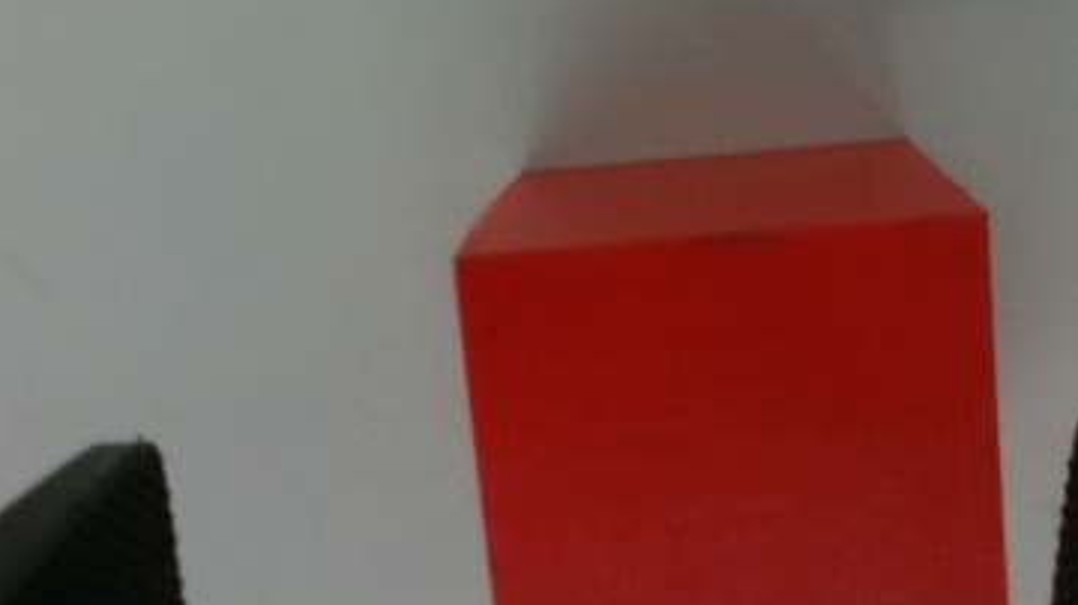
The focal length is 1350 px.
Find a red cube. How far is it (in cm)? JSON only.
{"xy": [732, 321], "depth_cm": 12.5}
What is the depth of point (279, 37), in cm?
17.2
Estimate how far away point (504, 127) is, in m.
0.17
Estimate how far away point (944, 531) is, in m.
0.13
